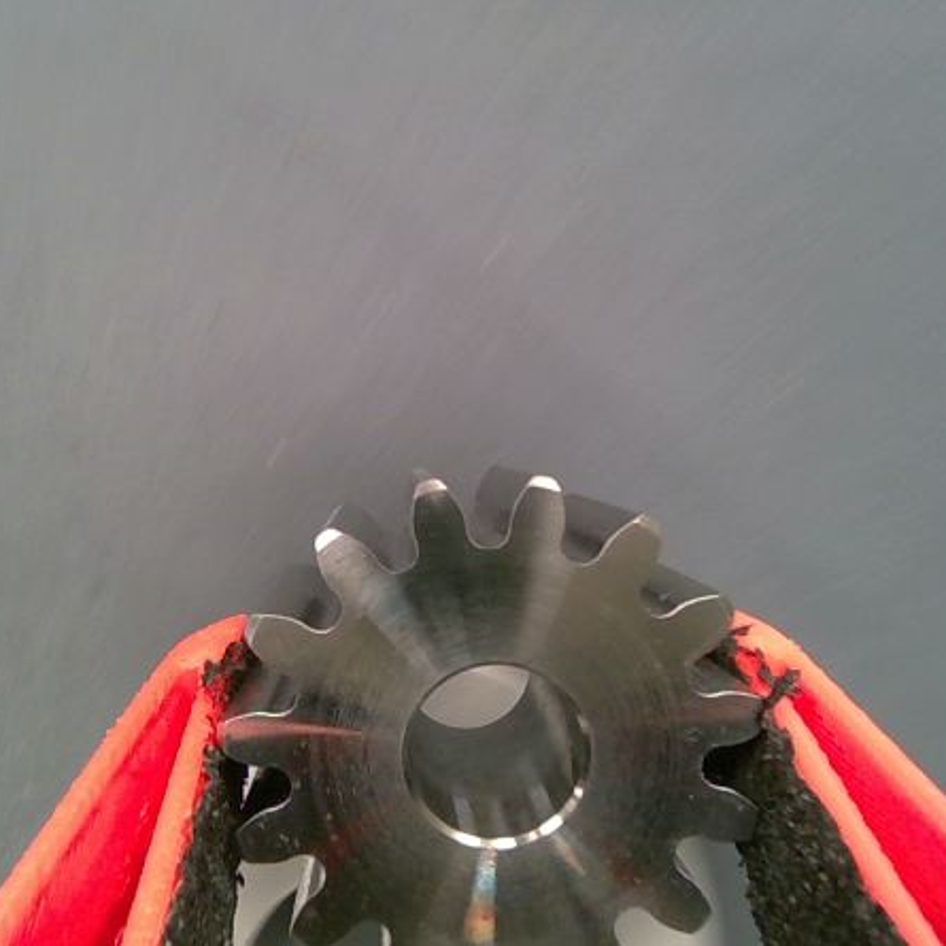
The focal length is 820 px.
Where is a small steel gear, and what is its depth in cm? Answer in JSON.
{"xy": [511, 832], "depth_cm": 7.4}
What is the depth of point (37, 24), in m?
0.169
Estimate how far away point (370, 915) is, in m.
0.072
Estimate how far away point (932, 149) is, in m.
0.182
